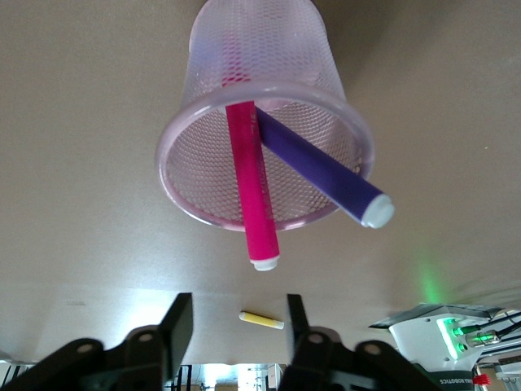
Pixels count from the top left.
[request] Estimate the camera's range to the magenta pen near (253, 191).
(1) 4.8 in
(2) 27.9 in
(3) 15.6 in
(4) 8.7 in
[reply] 1
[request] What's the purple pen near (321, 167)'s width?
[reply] 0.4 in
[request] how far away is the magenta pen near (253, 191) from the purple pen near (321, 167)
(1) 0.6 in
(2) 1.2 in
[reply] 2
